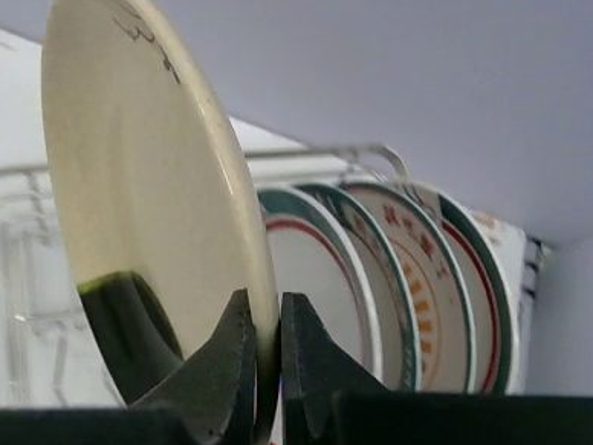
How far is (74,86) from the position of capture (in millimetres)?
199

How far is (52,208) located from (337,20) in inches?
10.51

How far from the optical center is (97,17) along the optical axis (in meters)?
0.166

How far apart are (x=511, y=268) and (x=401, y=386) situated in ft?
1.051

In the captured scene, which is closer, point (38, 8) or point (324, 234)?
point (324, 234)

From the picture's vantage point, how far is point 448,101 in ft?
1.572

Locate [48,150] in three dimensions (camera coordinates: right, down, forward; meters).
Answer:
(-0.092, -0.026, 0.217)

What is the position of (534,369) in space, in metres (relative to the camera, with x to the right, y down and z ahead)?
(0.235, 0.146, 0.606)

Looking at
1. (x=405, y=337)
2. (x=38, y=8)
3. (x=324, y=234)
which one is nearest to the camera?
(x=405, y=337)

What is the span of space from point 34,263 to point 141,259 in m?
0.291

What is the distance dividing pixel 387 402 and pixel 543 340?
634 millimetres

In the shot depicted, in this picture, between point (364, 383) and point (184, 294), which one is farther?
point (184, 294)

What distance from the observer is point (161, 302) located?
20.8cm

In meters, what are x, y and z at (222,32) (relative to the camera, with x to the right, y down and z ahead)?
(-0.058, -0.148, 0.464)

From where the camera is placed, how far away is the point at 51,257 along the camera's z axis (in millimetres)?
466

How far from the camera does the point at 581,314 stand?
0.576m

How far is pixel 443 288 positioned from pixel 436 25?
183 mm

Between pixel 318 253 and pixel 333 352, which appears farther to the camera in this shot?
pixel 318 253

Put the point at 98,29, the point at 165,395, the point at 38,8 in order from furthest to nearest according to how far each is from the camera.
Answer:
1. the point at 38,8
2. the point at 98,29
3. the point at 165,395

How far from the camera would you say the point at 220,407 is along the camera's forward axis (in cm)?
7.8

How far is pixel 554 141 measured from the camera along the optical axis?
1.616 feet

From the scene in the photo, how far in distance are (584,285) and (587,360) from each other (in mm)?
75

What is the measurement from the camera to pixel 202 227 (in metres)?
0.169
